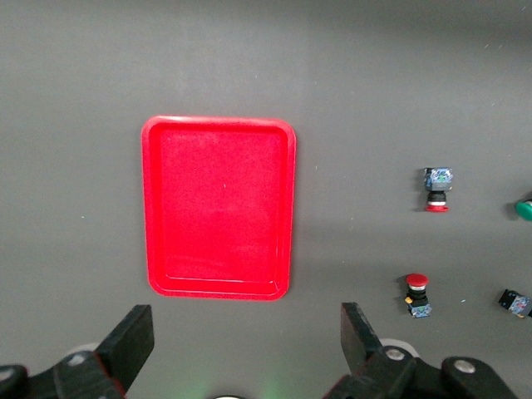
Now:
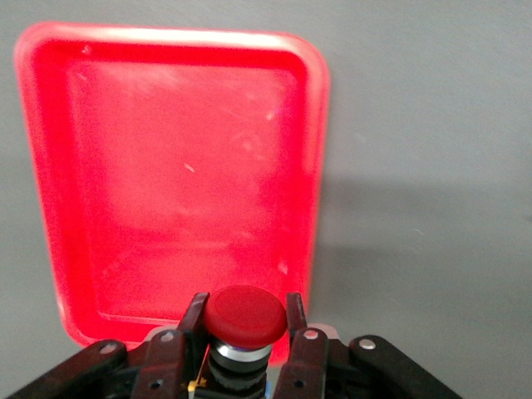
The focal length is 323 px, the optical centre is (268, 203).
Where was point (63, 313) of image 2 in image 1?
[149, 273]
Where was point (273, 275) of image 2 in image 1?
[271, 247]
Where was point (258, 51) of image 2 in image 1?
[260, 127]
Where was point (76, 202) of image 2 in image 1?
[160, 207]
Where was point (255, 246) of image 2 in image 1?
[261, 230]
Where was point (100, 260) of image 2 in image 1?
[170, 242]
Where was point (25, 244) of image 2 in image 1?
[126, 234]
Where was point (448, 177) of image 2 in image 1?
[364, 187]
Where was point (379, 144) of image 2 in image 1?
[325, 170]
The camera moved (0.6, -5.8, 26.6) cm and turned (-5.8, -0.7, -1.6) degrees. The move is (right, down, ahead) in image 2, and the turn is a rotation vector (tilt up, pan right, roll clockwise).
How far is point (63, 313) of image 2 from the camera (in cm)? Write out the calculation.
Same point in image 1: (149, 273)
Lens distortion: small
Corrected for the turn = (149, 273) rotated by (5.8, 0.7, 1.6) degrees = (154, 236)
Shift in x = 154 − 63 = 91 px
Pixels from centre = 154 − 268 = -114 px
Depth = (focal length × move right − pixels from centre × move ahead) / shift = (323 × 0.6 − (-114) × 26.6) / 91 = (193.8 − (-3032.4)) / 91 = 3226.2 / 91 = 35.5 cm
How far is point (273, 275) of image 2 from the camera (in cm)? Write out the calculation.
Same point in image 1: (271, 247)
Lens distortion: small
Corrected for the turn = (271, 247) rotated by (5.8, 0.7, 1.6) degrees = (274, 214)
Shift in y = 214 − 275 = -61 px
Pixels from centre = 214 − 203 = 11 px
Depth = (focal length × move down − pixels from centre × move ahead) / shift = (323 × (-5.8) − 11 × 26.6) / (-61) = (-1873.4 − 292.6) / (-61) = -2166 / (-61) = 35.5 cm
